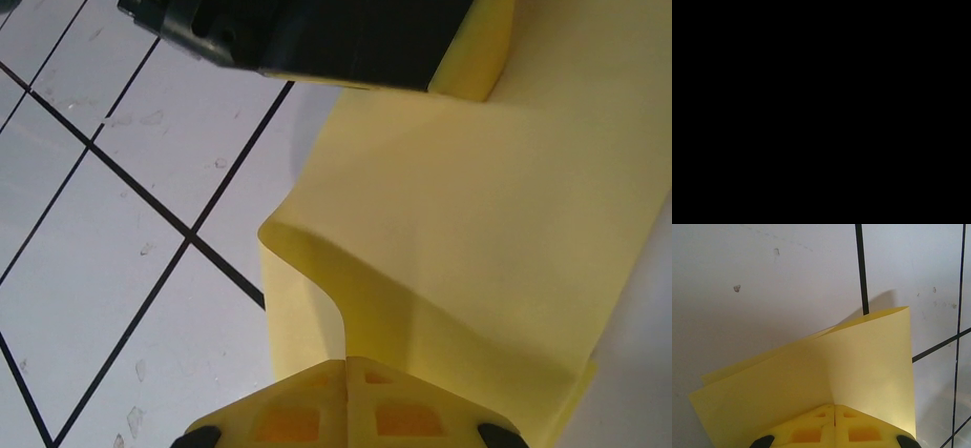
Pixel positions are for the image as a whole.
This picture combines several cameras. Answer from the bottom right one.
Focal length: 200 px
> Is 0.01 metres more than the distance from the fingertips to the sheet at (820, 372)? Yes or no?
No.
